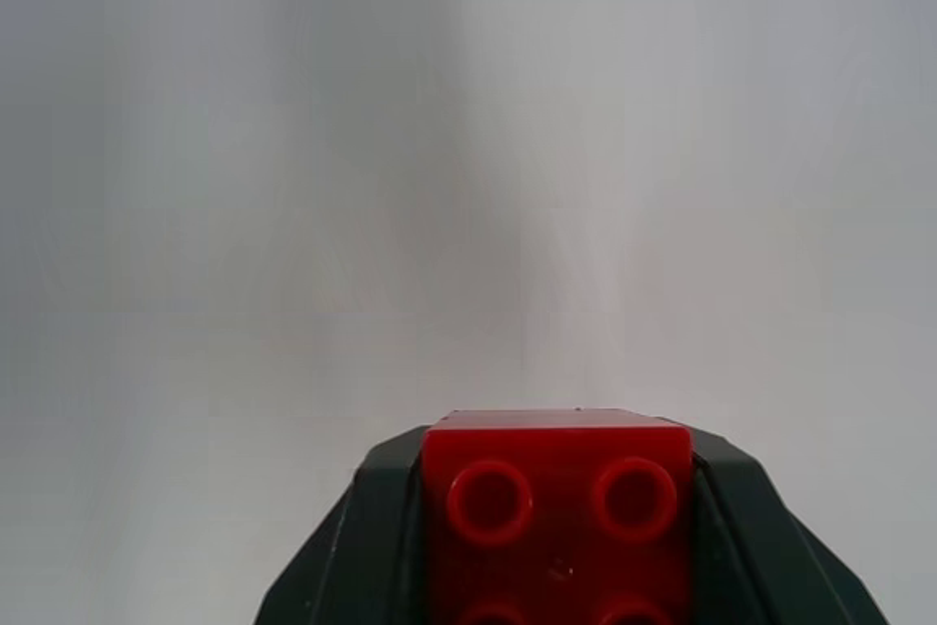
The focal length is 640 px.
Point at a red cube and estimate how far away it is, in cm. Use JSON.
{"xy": [558, 508], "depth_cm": 7.4}
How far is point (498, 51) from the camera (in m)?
0.184
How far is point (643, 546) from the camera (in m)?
0.074
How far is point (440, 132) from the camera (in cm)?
18.1
